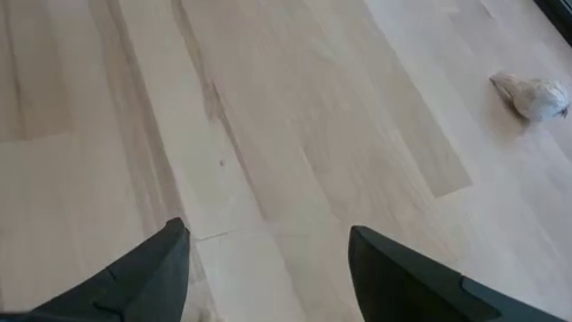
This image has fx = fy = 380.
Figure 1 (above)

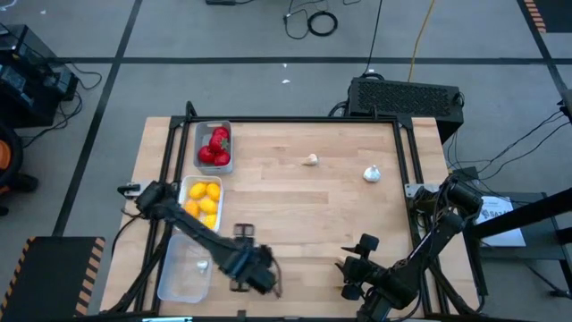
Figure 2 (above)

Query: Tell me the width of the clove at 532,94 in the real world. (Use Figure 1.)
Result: 37 mm
